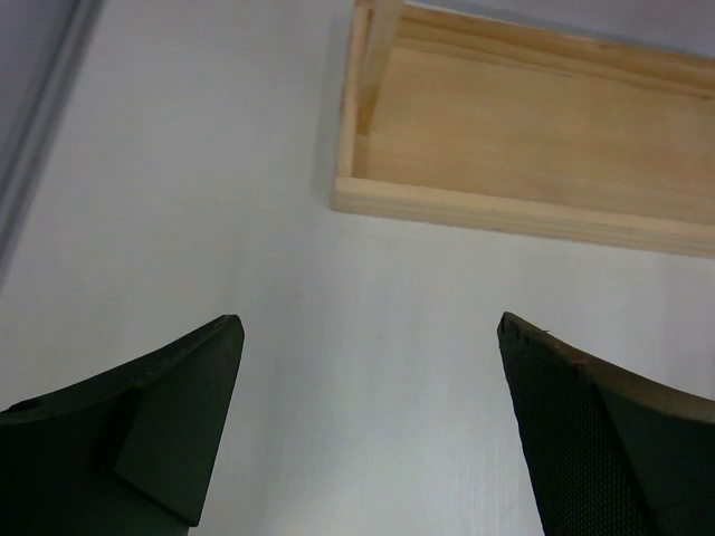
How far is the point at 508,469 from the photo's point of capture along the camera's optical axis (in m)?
0.405

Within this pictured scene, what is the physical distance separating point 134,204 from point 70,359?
154 mm

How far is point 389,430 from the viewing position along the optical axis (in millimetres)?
401

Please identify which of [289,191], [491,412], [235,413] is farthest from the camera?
[289,191]

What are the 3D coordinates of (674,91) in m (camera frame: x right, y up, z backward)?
(0.398, 0.228, -0.553)

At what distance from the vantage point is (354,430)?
39.7 cm

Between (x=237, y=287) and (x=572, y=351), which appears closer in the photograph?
(x=572, y=351)

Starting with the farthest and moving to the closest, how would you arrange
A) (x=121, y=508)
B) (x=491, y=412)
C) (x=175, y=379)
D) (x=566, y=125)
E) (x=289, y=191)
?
1. (x=566, y=125)
2. (x=289, y=191)
3. (x=491, y=412)
4. (x=175, y=379)
5. (x=121, y=508)

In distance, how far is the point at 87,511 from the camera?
0.073 meters

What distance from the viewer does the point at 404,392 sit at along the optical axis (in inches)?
16.23

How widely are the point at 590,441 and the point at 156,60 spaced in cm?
54.6

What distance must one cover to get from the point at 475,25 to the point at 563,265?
0.288 m

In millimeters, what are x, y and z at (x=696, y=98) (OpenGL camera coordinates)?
(434, 221, -562)

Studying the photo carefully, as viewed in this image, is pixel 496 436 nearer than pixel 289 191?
Yes

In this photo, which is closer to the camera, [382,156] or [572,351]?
[572,351]

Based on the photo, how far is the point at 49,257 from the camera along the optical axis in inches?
15.88

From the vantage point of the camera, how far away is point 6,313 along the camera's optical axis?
38.5 centimetres

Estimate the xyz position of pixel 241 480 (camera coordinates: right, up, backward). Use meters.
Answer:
(-0.104, -0.182, -0.372)

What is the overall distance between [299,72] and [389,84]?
0.104 m

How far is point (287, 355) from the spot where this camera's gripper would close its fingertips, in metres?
0.275

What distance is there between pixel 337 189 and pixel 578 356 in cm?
33.0

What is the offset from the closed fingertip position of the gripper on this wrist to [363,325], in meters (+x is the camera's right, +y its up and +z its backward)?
(-0.001, -0.036, -0.276)

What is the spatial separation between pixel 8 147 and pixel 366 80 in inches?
14.65

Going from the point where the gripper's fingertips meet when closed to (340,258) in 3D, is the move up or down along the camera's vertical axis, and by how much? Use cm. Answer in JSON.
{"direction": "up", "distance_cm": 2.9}

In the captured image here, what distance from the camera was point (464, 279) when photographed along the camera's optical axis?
1.485 ft

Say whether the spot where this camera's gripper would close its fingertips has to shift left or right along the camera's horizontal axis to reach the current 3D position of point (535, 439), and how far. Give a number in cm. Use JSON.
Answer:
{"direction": "right", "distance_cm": 4.5}

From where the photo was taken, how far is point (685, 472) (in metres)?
0.060
